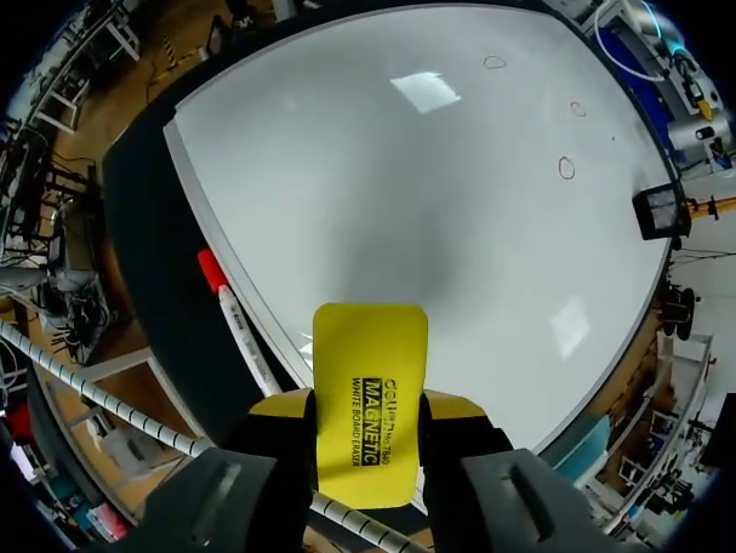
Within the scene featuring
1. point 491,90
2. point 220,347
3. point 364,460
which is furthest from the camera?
point 491,90

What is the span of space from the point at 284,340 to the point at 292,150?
15.8 cm

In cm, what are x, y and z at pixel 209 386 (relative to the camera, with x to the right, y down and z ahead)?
(-14.6, 10.0, 18.6)

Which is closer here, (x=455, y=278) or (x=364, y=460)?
(x=364, y=460)

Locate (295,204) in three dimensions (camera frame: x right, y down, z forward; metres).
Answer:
(-0.058, -0.058, 0.193)

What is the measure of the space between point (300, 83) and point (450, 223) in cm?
20.3

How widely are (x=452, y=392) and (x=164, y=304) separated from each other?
27.6 centimetres

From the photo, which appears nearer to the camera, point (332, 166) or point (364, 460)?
point (364, 460)

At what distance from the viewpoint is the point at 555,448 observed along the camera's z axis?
0.204 meters

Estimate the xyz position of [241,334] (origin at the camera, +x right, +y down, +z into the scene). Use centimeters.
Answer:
(-10.1, 4.6, 18.4)

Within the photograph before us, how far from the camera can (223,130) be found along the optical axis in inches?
7.53

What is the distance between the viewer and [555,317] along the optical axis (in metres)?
0.205

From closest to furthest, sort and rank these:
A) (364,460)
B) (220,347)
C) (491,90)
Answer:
1. (364,460)
2. (220,347)
3. (491,90)

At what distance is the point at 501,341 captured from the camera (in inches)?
7.88

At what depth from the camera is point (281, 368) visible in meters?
0.191

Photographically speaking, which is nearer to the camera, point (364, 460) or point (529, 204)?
point (364, 460)

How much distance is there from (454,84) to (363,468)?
324mm

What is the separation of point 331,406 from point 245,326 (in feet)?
0.427

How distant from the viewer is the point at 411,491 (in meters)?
0.082

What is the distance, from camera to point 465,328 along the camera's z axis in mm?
198

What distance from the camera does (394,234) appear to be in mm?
197

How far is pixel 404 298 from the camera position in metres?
0.196

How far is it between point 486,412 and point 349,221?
213mm
